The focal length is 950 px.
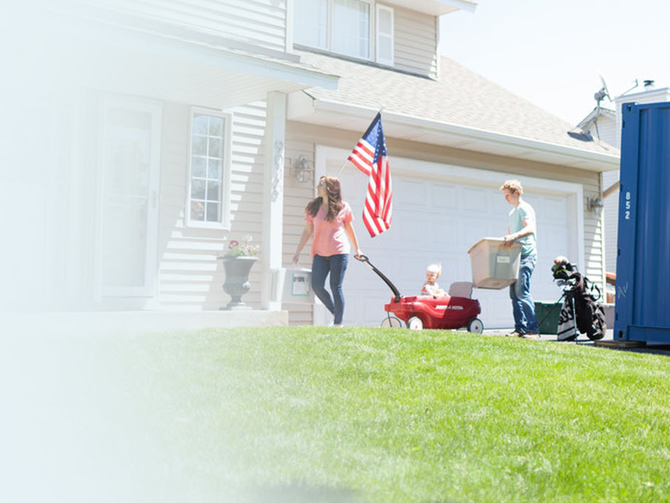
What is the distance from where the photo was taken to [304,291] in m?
9.69

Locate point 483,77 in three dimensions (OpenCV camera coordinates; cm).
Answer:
(252, -293, 1595)

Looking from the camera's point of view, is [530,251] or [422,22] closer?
[530,251]

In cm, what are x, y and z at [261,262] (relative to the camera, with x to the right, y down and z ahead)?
(-74, 11, 957)

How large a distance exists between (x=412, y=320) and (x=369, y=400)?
4.67 metres

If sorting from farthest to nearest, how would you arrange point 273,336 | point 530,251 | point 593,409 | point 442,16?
point 442,16, point 530,251, point 273,336, point 593,409

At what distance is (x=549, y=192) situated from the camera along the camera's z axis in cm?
1355

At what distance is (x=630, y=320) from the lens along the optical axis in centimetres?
903

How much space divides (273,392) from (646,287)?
538 cm

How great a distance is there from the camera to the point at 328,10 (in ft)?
43.3

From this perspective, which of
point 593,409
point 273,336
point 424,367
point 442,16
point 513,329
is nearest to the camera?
point 593,409

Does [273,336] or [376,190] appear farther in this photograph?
[376,190]

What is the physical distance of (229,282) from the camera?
9145 millimetres

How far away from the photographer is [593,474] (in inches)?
135

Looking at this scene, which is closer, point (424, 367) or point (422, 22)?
point (424, 367)

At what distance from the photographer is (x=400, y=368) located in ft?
17.6

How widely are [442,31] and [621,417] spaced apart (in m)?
11.1

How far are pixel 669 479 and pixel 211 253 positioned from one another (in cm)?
661

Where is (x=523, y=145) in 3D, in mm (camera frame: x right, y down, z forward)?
(2474, -1392, 12375)

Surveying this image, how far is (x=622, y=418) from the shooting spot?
4367mm

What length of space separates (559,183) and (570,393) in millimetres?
8985

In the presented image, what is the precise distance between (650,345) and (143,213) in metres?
5.11

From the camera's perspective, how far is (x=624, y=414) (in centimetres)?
447
